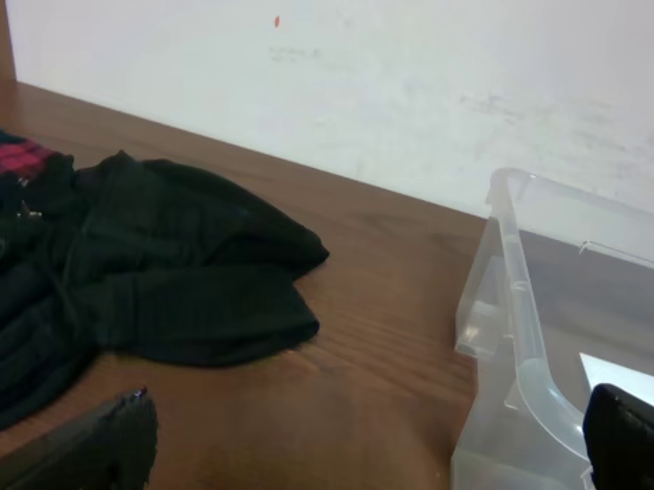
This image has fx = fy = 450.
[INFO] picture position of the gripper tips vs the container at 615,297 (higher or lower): Lower
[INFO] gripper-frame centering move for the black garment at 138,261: Left 14.0 cm / down 5.8 cm
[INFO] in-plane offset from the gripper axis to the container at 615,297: Right 22.5 cm / down 13.9 cm
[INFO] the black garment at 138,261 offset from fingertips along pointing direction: 17.9 cm
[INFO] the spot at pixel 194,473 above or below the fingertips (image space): Below
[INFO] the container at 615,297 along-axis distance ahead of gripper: 26.8 cm
